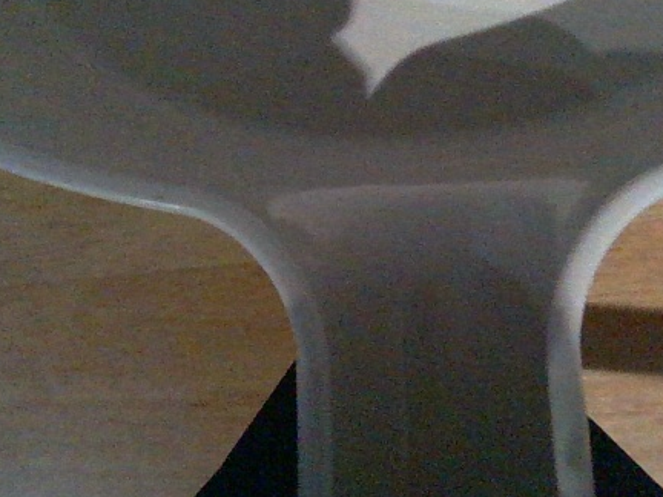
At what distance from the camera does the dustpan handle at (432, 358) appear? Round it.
Close to 0.07 m.

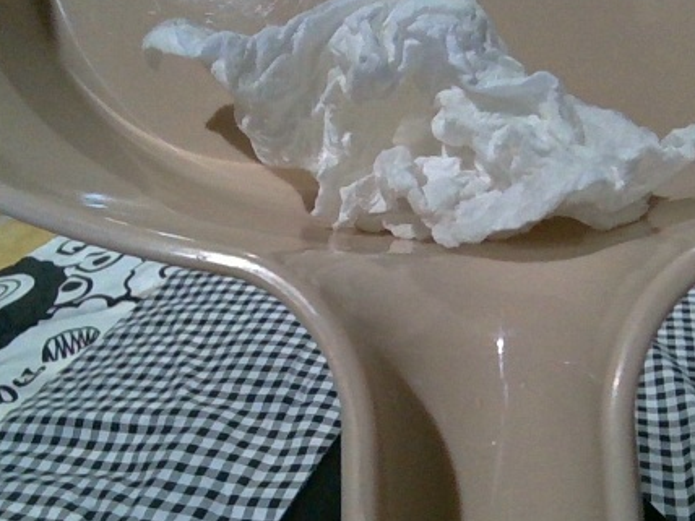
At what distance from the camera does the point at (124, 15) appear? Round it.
Close to 0.16 m.

